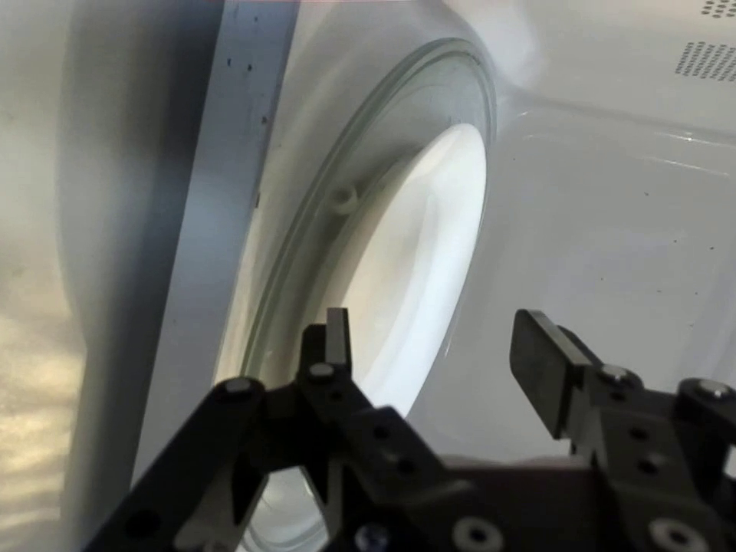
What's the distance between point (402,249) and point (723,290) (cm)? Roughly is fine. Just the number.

22

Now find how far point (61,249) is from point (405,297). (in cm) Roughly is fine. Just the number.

19

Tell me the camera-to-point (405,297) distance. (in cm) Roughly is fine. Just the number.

30

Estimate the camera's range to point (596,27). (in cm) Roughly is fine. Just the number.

25

